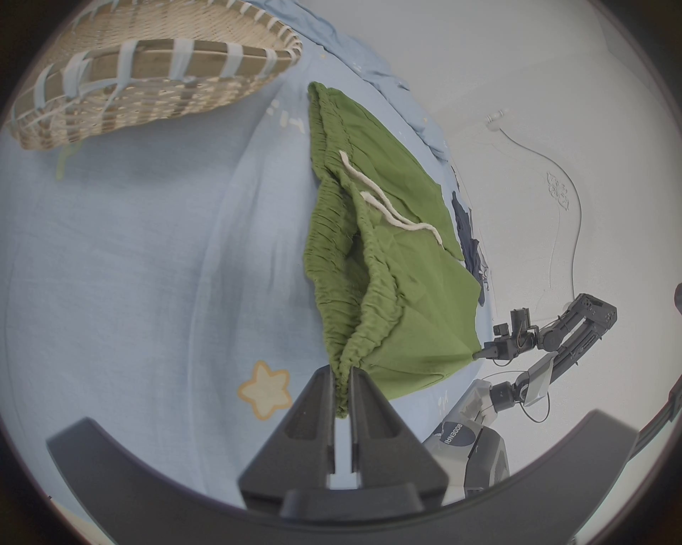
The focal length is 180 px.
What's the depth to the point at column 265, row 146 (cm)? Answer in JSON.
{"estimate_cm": 13.5}

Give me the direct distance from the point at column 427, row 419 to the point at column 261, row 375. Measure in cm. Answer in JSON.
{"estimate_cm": 26.6}

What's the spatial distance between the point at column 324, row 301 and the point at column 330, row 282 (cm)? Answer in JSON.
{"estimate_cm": 1.5}

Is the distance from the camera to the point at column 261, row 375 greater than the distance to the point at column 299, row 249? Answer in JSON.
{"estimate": false}

